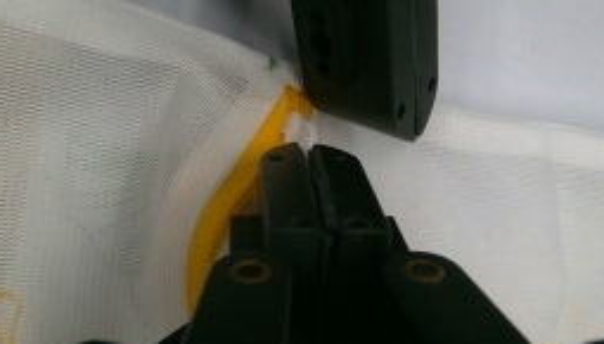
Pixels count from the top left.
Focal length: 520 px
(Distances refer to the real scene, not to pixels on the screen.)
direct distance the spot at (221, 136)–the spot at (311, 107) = 0.7 inches.
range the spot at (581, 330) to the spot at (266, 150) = 4.2 inches.
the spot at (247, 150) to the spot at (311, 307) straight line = 1.3 inches.
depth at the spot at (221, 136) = 3.7 inches.
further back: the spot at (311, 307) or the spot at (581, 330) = The spot at (581, 330).
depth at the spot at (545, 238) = 5.5 inches.
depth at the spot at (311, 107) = 3.9 inches.
